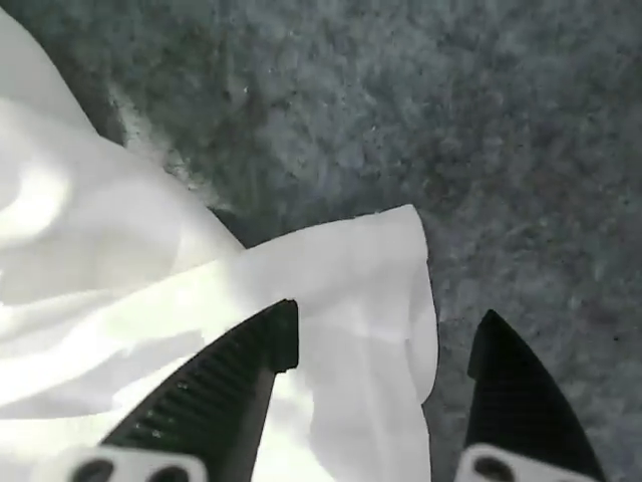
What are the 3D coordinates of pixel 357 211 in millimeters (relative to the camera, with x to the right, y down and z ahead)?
(9, -10, 152)

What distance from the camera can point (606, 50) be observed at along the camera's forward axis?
0.132 m

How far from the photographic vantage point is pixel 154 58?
0.439 ft

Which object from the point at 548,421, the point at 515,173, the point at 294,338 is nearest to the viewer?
the point at 548,421

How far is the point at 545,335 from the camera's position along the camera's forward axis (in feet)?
0.553

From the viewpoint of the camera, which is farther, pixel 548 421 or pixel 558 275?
pixel 558 275

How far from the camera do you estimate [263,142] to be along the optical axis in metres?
0.143

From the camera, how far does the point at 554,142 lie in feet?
0.464

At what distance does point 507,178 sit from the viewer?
146 millimetres

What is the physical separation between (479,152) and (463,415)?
0.106m

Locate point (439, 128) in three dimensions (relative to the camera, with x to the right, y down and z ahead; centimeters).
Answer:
(3.4, -3.5, 14.2)

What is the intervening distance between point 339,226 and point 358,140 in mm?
29

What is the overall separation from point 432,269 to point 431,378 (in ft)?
0.149

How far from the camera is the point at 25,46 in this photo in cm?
13.1

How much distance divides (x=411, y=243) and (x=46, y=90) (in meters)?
0.122

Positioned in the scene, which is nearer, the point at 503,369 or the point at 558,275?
the point at 503,369

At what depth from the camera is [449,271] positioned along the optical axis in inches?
6.29

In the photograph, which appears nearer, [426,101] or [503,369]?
[503,369]

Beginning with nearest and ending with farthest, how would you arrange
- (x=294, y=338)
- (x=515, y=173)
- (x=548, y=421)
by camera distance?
1. (x=548, y=421)
2. (x=294, y=338)
3. (x=515, y=173)

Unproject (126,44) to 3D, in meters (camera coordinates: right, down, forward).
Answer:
(-0.059, -0.057, 0.132)

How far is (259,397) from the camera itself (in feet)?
0.333

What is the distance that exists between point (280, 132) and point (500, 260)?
0.087 m

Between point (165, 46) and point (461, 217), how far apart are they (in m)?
0.106
